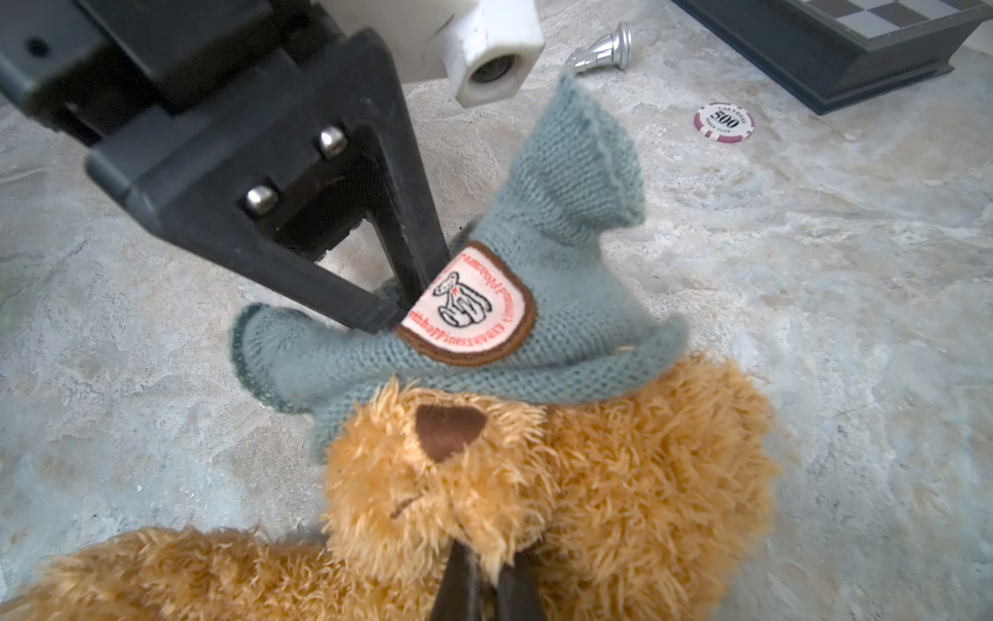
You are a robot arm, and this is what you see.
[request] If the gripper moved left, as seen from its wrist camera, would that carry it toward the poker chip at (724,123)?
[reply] No.
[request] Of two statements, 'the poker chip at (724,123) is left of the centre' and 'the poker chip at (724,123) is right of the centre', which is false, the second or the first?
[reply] The first.
